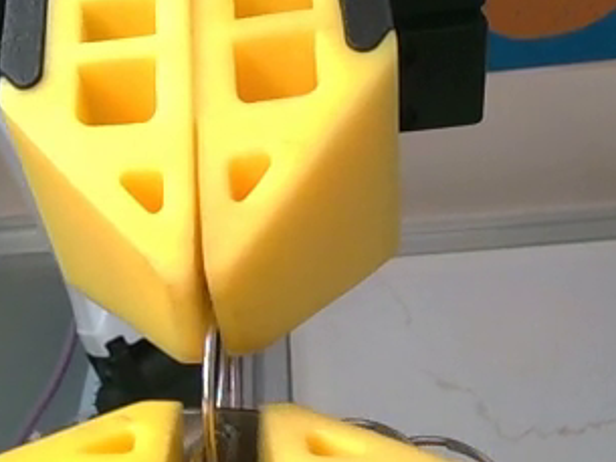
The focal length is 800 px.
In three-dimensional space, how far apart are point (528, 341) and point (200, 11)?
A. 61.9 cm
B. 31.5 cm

A

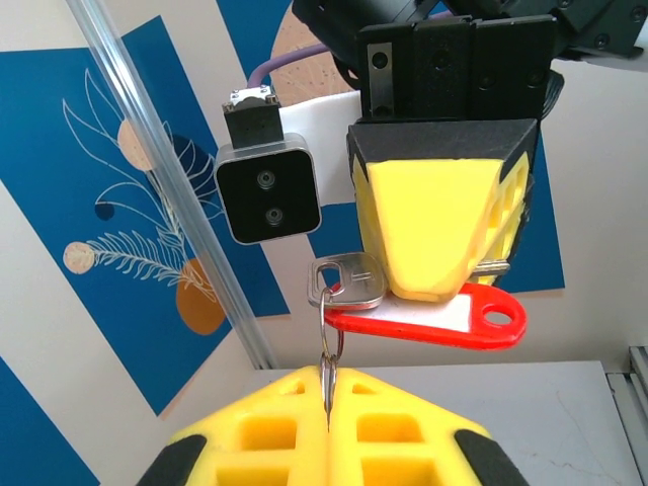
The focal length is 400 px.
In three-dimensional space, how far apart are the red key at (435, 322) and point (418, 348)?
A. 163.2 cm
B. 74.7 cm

B

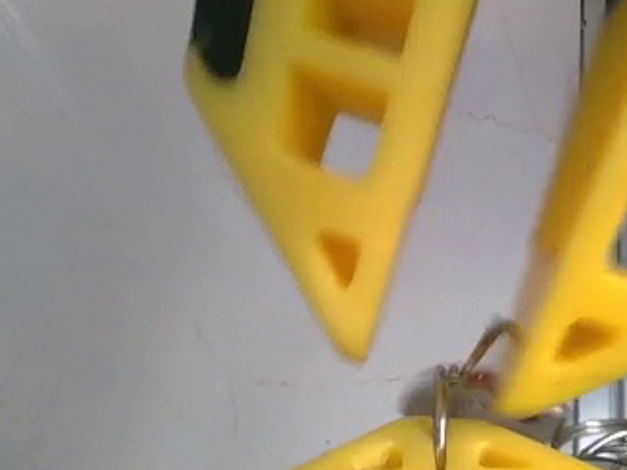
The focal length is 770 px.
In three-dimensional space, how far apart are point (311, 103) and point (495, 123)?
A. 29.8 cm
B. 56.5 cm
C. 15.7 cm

B

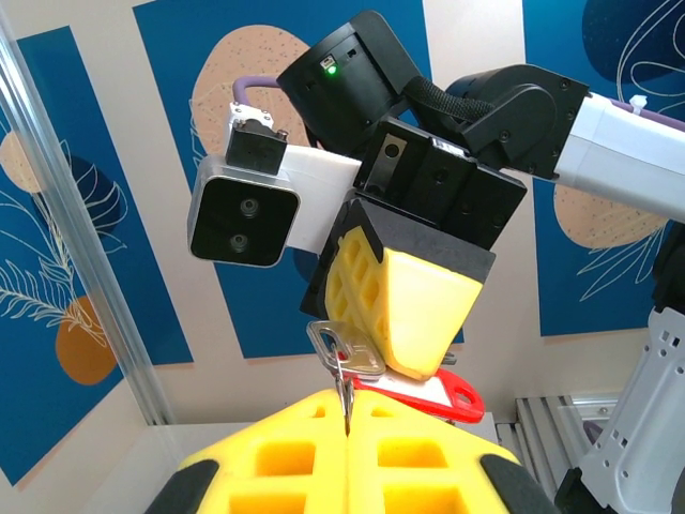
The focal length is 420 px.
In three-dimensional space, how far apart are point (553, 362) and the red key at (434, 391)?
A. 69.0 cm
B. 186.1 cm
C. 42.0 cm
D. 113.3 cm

A

